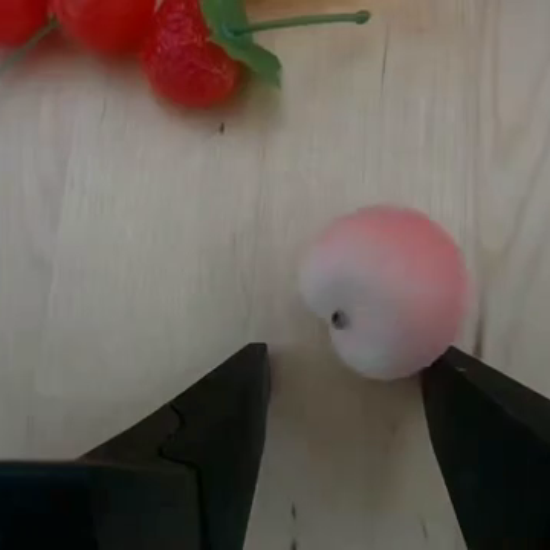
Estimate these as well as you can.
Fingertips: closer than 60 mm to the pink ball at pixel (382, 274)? Yes.
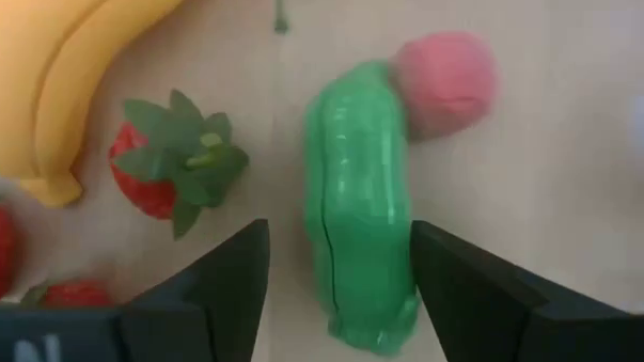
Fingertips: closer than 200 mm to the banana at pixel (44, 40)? Yes.
